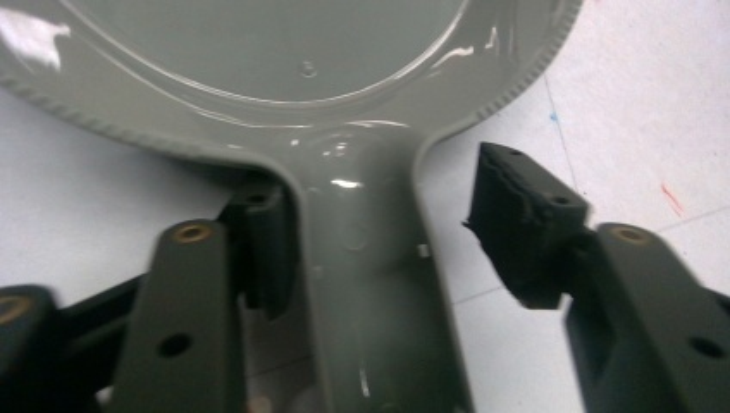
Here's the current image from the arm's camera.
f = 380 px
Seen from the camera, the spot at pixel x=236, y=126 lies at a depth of nine centimetres.
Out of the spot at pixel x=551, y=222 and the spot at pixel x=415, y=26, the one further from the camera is the spot at pixel x=415, y=26.
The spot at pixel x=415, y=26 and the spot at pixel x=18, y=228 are twelve centimetres apart.
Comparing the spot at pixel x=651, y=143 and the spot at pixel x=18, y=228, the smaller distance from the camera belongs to the spot at pixel x=18, y=228.
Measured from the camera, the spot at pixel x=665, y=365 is four centimetres away.
